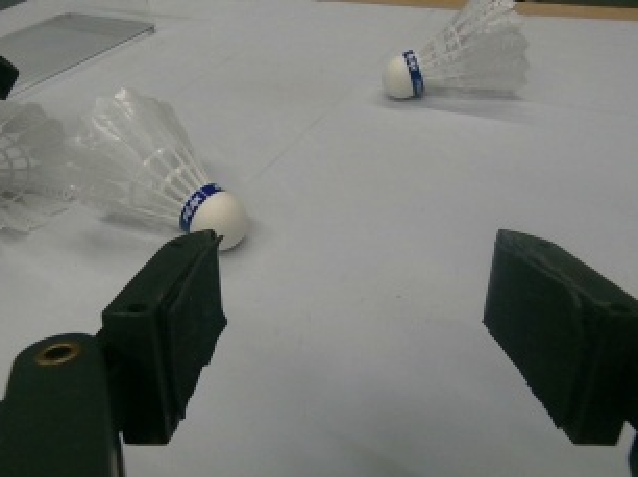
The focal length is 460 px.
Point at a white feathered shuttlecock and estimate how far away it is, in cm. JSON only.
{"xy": [138, 178], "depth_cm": 19.2}
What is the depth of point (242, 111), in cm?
29.8
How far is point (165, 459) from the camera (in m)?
0.14
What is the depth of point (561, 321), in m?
0.07
